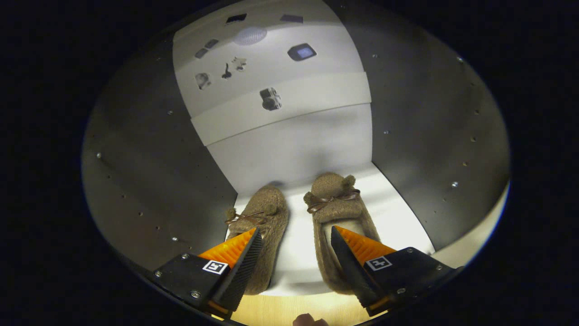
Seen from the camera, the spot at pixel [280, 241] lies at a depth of 21.0 centimetres.
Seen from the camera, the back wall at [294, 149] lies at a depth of 27.3 centimetres.
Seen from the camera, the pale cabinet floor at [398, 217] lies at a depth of 18.1 centimetres.
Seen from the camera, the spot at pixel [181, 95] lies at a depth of 17.9 centimetres.
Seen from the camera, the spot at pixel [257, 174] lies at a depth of 30.7 centimetres.
